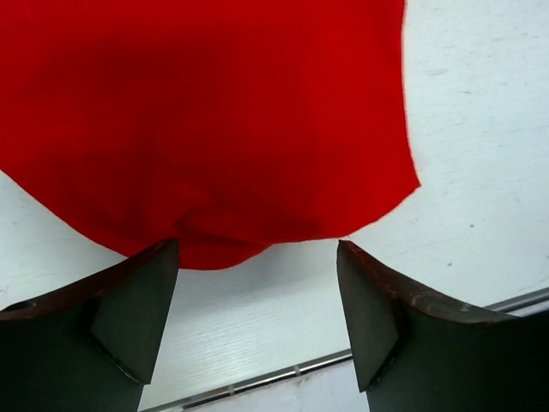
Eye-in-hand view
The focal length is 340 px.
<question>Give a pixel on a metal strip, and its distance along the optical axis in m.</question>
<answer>257,378, 0.260 metres</answer>
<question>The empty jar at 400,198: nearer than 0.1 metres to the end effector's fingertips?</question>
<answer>I'd need a view that shows the empty jar, and this one doesn't.</answer>
